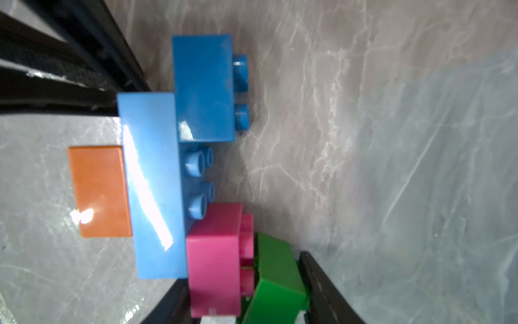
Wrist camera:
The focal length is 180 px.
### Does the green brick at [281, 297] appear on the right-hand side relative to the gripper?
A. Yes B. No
A.

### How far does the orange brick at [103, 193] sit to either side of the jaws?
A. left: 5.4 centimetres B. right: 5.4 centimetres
A.

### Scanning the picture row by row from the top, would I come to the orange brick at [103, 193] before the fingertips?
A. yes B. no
A.

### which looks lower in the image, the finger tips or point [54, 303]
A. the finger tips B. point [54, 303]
B.

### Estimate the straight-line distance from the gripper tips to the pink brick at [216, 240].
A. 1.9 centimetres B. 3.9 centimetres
B.

